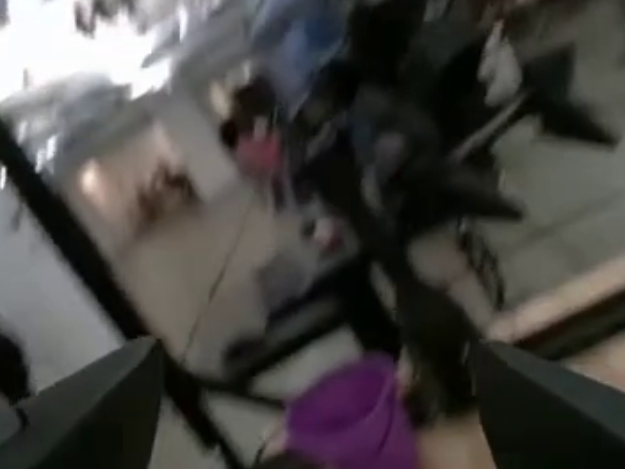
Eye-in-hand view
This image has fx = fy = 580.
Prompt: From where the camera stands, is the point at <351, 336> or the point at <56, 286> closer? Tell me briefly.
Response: The point at <351, 336> sits closer.

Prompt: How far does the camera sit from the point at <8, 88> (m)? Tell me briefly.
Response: 4.21 m from the camera.

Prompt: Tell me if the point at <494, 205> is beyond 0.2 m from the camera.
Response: Yep.

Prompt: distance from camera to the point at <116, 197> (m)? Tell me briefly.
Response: Maybe 4.57 m.

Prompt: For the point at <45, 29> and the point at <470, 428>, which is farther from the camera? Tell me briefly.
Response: the point at <45, 29>

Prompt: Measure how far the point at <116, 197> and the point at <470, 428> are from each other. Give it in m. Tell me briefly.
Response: Just about 4.22 m.

